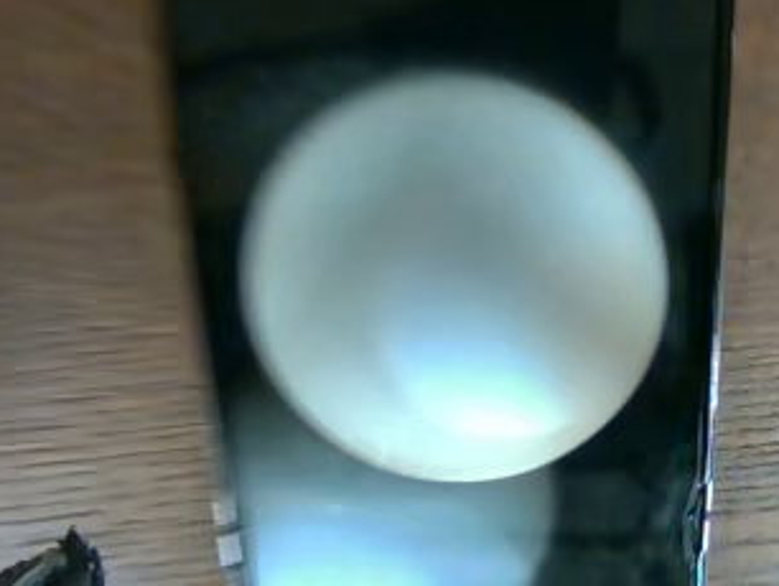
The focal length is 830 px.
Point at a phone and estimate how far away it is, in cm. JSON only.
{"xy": [449, 54], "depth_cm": 10.8}
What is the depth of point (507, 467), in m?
0.125
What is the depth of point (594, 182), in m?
0.113
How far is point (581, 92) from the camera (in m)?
0.110
